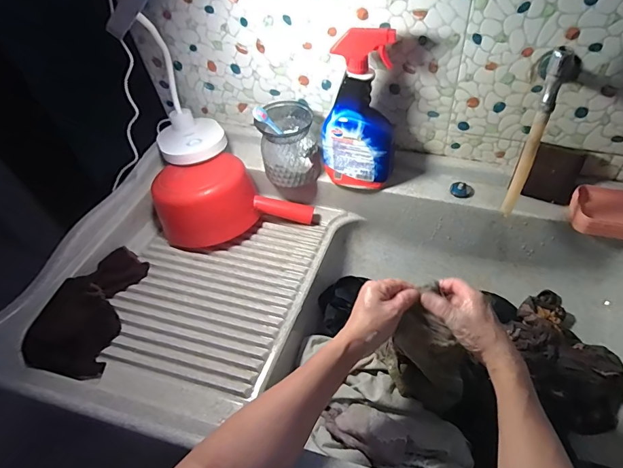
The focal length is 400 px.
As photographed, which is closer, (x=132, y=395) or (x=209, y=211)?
(x=132, y=395)

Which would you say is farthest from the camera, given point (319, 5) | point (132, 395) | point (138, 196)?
point (138, 196)

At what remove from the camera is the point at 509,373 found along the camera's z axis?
431mm

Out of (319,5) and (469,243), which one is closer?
(319,5)

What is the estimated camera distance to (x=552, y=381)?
573mm

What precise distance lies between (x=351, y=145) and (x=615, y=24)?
40.9 cm

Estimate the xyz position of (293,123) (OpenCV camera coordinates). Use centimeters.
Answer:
(-3.0, -21.3, 76.9)

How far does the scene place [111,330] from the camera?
637 mm

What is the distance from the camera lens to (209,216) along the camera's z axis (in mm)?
715

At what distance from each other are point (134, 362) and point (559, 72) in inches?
27.48

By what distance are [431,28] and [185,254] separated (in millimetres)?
560

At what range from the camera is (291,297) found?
66.7 centimetres

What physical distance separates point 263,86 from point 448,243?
18.46 inches

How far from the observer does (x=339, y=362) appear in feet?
1.561

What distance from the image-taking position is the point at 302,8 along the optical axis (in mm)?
622

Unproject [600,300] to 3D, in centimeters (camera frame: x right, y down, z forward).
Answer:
(53.3, 12.2, 67.3)

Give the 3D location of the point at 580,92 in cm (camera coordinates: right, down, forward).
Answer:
(41.0, -21.6, 55.5)

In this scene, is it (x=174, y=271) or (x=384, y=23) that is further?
(x=174, y=271)

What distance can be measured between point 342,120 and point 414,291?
0.310 m

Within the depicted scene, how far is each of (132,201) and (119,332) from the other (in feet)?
0.849

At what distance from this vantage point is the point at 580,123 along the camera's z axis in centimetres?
58.9

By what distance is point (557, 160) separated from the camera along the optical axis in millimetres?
623

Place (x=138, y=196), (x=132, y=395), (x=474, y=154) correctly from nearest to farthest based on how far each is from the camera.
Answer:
(x=132, y=395)
(x=474, y=154)
(x=138, y=196)
